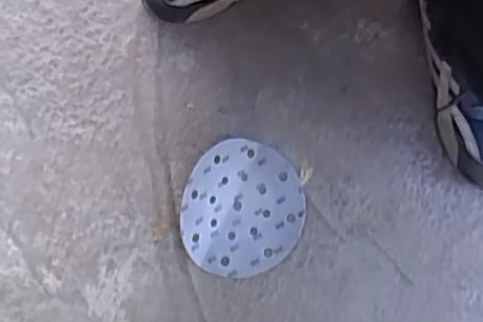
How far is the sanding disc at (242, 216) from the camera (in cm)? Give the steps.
Edges: (242, 137), (242, 278)
Physical size: about 14.9 cm
Size in pixels = 278 - 137 = 141 px
Focal length: about 630 px
Distance from the camera = focal length * physical size / size in pixels = 630 * 14.9 / 141 = 66.6 cm
